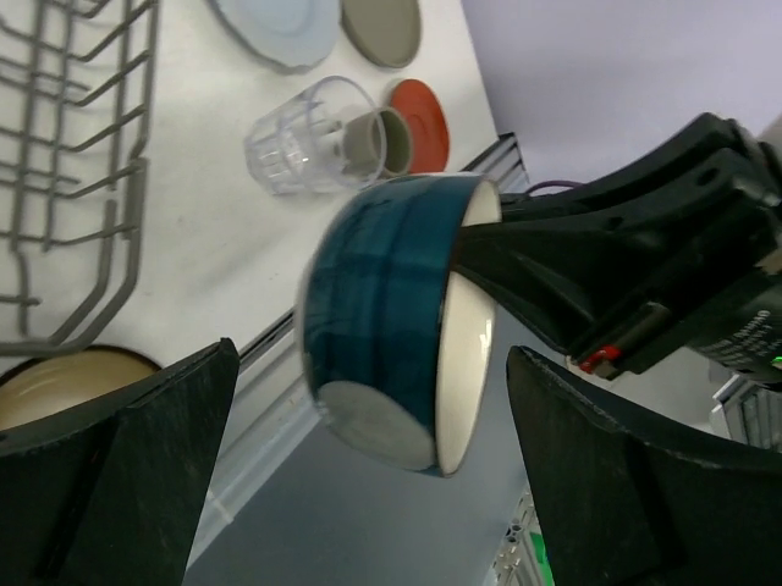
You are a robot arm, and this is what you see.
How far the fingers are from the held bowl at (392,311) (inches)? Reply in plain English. Measured at the fingertips, my distance to the held bowl at (392,311) is 0.8 inches.
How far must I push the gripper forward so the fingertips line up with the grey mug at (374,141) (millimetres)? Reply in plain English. The grey mug at (374,141) lies ahead of the gripper tips, along the gripper axis, by 292 millimetres.
